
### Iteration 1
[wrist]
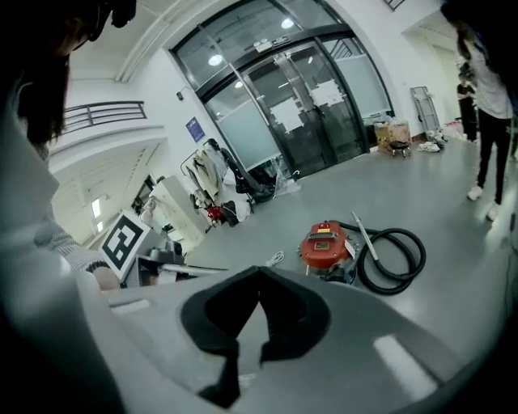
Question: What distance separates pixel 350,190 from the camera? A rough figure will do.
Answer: about 4 feet

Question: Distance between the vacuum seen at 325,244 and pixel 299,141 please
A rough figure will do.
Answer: about 7 feet

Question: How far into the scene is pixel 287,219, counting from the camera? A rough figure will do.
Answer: about 5 feet


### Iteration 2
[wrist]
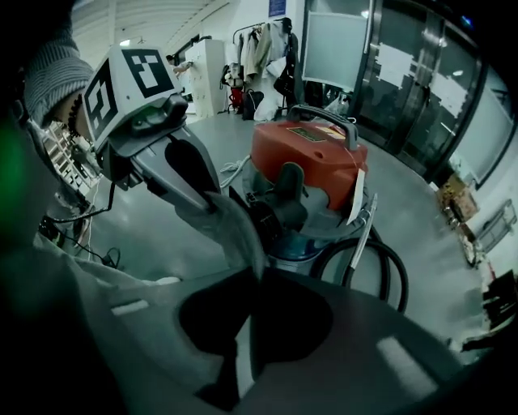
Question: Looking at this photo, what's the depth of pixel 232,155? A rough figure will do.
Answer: about 3 feet

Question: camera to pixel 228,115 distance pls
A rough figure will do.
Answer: about 6 feet

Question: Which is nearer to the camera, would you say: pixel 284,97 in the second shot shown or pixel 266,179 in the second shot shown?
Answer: pixel 266,179 in the second shot shown


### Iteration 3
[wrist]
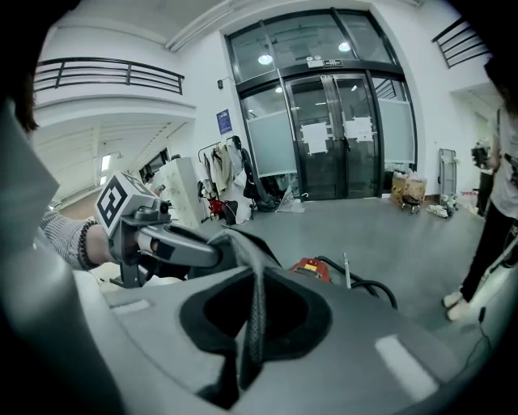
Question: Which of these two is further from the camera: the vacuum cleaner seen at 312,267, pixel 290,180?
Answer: pixel 290,180

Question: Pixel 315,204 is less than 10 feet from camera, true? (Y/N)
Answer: Y

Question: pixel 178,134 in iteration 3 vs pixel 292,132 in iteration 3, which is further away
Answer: pixel 178,134 in iteration 3

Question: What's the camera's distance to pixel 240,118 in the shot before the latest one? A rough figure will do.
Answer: about 6 feet

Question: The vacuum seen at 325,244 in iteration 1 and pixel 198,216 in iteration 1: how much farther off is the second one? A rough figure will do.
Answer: about 8 feet

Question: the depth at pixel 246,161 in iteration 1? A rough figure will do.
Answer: about 8 feet

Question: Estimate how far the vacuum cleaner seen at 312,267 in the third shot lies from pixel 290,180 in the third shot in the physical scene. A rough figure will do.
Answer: about 7 feet

